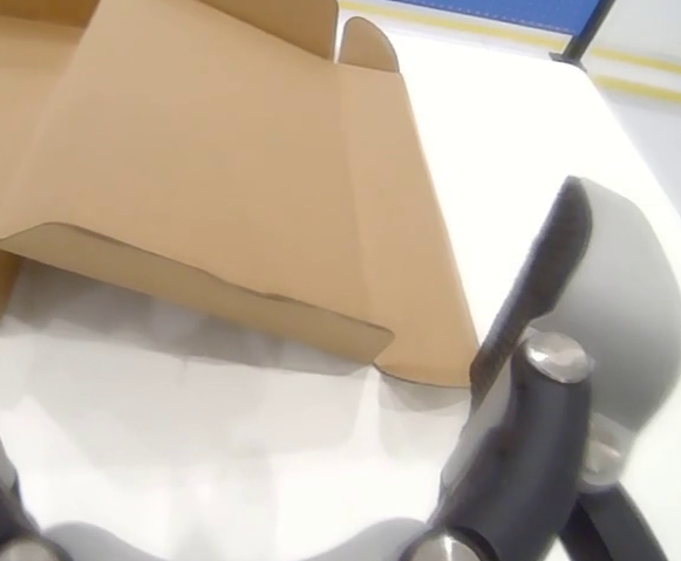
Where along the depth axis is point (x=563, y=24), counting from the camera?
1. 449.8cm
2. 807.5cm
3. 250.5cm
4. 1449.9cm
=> 3
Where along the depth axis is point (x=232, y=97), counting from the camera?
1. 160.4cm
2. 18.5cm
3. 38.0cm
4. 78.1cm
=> 3
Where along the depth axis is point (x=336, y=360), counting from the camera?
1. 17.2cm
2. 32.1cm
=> 2
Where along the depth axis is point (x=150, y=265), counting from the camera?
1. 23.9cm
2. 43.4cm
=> 1
